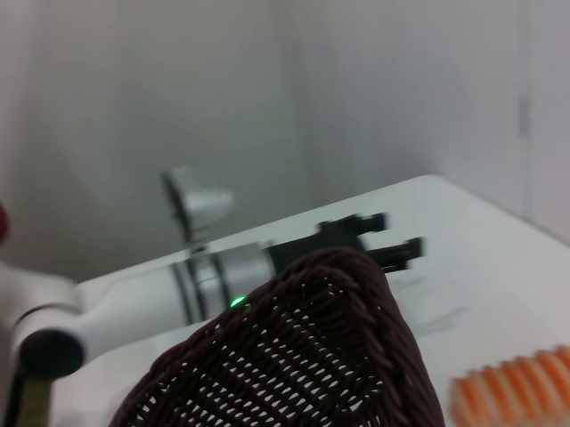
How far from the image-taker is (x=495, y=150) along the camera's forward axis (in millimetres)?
787

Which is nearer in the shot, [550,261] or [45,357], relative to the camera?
[45,357]

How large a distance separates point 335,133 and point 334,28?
0.644 ft

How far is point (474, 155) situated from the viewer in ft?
2.727

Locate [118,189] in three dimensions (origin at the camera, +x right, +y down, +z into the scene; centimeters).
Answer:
(-31.0, -4.7, 97.7)

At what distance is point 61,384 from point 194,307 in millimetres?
279

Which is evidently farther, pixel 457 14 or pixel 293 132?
pixel 293 132

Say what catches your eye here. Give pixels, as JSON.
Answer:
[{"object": "bread", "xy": [512, 391]}]

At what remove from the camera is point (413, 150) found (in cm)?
95.4

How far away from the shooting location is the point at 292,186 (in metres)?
1.060

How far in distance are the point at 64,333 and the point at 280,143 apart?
0.666 metres

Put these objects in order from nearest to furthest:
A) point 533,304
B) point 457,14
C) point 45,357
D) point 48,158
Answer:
1. point 45,357
2. point 533,304
3. point 457,14
4. point 48,158

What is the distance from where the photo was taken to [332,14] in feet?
3.009

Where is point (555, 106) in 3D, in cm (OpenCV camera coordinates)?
(32.0, -13.2, 65.9)

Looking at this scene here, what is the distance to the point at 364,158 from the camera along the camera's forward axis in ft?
3.513

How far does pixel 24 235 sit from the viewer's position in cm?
96.1

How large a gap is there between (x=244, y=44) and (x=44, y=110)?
345 mm

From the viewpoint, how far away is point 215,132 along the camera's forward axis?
3.208 ft
